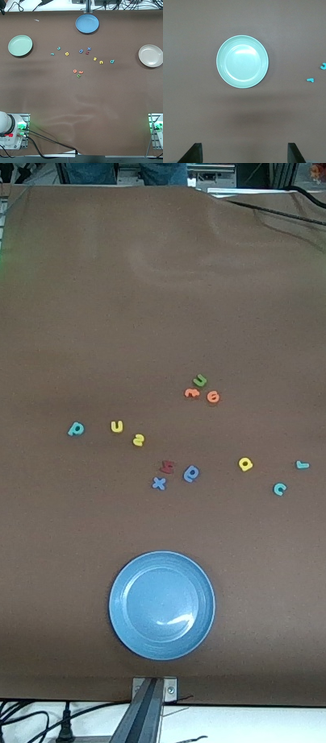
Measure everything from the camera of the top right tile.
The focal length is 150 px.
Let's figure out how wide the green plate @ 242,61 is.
19.8 centimeters.

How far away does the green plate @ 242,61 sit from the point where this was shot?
56.3 centimeters.

